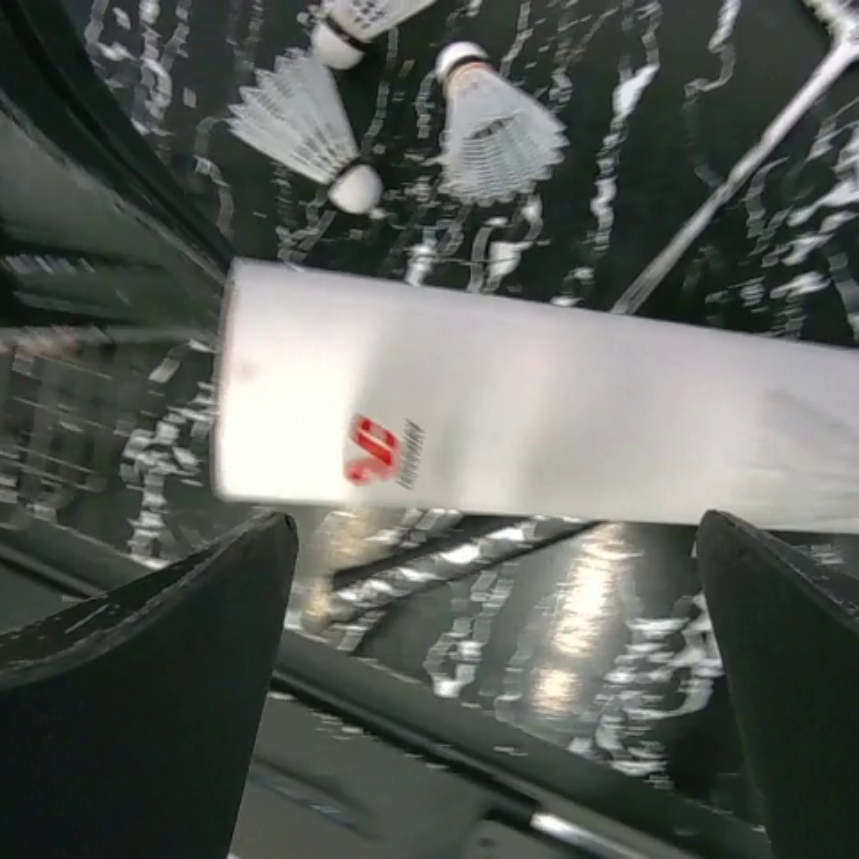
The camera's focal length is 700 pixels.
Q: For the white shuttlecock located at (505, 142) to reach the white tube located at (521, 407), which depth direction relative to the camera is needed: farther or closer?
(A) closer
(B) farther
A: (A) closer
Q: Is the white tube located at (521, 407) within 0.7 centimeters of where the gripper's forward line would pass?
(A) Yes
(B) No
A: (B) No
Q: The white shuttlecock located at (505, 142) doesn't move. Which direction in the frame, up or down, does the white tube located at (521, 407) have to travel to reach it?
(A) down
(B) up
A: (B) up
